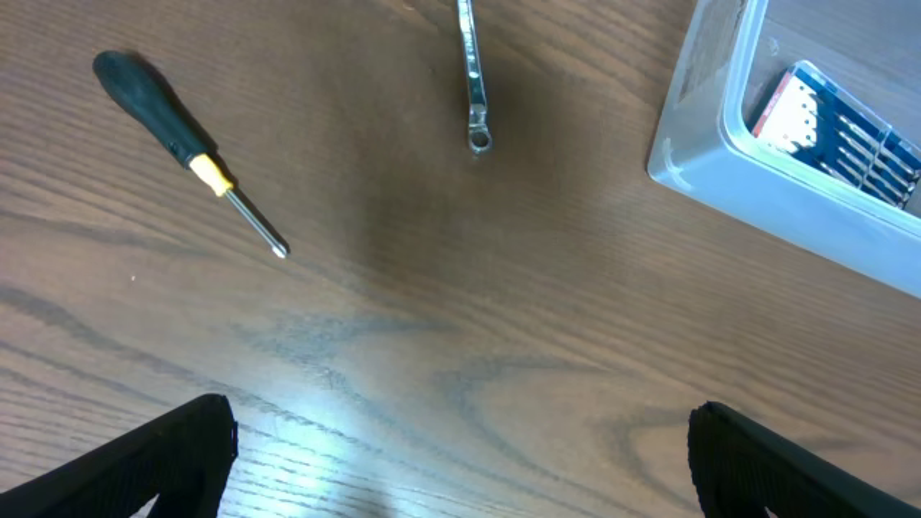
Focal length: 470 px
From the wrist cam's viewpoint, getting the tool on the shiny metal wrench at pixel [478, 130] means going up.
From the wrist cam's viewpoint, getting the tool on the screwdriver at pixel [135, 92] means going up.
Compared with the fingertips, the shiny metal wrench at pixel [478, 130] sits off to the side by 1.0 centimeters to the right.
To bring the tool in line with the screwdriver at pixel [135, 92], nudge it left.
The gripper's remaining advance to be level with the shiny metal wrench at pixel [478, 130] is 23.3 centimeters.
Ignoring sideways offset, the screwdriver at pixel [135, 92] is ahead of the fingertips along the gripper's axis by 19.9 centimeters.
